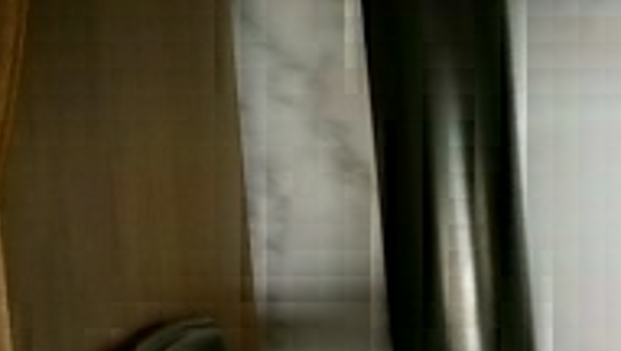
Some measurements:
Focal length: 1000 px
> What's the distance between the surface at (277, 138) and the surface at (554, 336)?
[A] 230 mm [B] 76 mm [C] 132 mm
B
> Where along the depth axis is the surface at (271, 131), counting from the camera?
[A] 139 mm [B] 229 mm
B
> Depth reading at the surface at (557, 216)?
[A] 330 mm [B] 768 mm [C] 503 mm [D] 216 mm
D
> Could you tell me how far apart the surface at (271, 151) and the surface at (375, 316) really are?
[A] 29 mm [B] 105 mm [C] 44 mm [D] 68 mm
C
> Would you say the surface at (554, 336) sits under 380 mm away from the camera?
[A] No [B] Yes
B
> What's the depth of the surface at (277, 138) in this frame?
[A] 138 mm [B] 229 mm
B
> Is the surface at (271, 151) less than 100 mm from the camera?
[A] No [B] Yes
A
